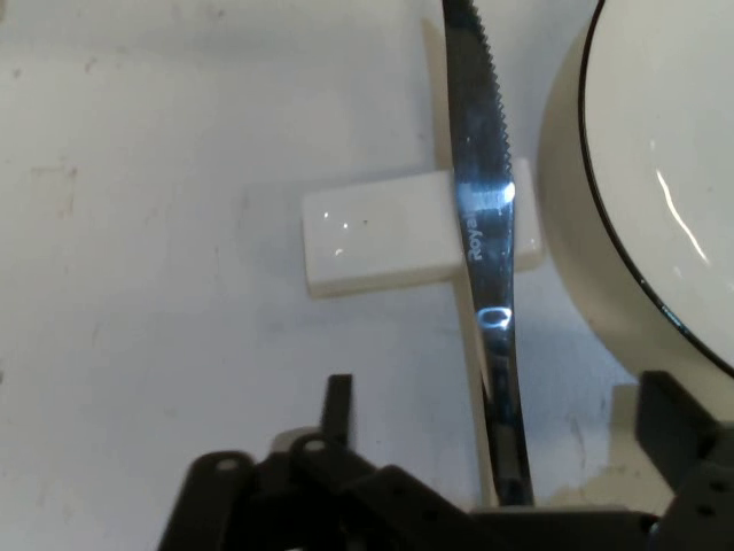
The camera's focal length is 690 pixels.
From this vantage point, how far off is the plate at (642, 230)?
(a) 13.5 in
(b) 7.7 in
b
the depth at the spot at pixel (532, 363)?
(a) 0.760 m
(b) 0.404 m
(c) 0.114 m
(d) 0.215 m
d
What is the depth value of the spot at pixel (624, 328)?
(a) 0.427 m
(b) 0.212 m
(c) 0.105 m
b
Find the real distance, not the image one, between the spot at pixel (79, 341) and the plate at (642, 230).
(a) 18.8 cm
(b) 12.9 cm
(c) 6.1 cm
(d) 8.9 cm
a
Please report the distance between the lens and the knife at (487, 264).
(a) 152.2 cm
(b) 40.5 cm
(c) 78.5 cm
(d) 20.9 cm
d
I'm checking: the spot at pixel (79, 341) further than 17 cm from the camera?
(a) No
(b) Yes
b
